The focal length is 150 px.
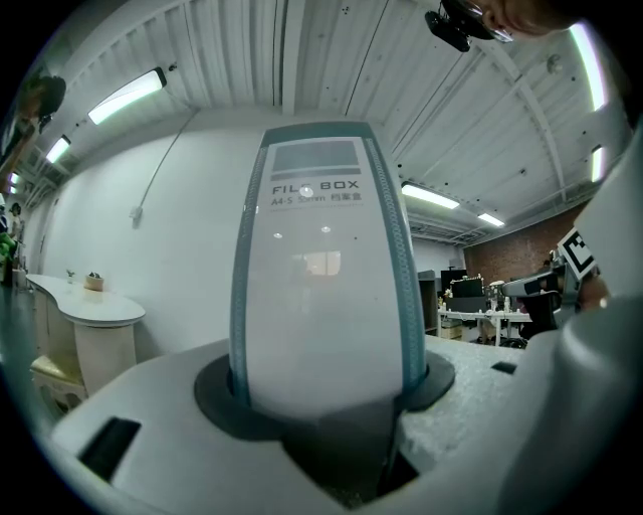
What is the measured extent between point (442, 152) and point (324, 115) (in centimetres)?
157.3

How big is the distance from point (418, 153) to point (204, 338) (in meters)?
2.671

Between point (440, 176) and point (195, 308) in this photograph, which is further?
point (440, 176)

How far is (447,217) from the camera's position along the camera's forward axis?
9.703 ft

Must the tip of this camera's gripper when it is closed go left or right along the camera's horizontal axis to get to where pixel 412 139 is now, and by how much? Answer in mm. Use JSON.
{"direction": "right", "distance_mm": 1031}

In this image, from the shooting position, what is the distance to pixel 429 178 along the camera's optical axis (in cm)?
192.9

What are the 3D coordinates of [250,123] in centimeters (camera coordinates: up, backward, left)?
(107.4, -92.3, 58.4)

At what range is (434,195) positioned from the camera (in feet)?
5.612

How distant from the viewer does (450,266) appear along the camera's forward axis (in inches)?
162.41

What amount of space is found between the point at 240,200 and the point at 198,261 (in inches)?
15.89

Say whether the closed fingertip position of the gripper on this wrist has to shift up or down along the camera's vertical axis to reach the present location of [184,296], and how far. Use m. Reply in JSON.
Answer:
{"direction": "down", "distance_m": 0.156}

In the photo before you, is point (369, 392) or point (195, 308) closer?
point (369, 392)

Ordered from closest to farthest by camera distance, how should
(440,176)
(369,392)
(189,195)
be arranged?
(369,392) < (189,195) < (440,176)

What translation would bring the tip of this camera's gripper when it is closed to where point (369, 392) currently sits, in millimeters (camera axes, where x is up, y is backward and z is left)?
(-2, 63, -11)

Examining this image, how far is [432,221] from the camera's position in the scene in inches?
115.75

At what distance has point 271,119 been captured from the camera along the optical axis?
96.9 centimetres

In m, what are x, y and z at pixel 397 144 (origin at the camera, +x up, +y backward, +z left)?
(1.325, -1.454, -0.883)

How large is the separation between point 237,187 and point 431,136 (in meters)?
2.065

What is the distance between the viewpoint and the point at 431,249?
4057mm

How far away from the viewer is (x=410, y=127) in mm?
1208

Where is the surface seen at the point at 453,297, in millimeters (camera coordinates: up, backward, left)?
(-742, -2166, -2335)

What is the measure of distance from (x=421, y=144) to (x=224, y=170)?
2071 mm

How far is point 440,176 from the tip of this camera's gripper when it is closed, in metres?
2.830

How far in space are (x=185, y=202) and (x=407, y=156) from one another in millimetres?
2337

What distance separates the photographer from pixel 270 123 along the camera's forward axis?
95.5 centimetres

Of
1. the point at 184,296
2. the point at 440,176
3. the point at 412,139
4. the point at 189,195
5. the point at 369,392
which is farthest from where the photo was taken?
the point at 440,176

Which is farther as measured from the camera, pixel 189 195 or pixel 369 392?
pixel 189 195
